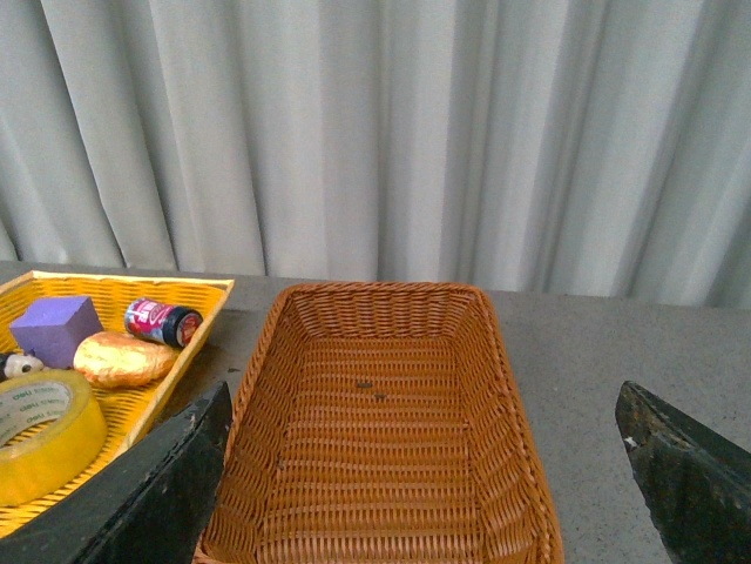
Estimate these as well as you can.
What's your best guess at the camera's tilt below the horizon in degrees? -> 28°
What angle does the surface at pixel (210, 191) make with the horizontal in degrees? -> 79°
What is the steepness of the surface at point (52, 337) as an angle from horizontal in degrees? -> 87°
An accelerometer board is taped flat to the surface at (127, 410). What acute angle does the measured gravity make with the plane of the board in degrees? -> 86°
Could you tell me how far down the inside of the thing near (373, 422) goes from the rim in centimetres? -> 6 centimeters
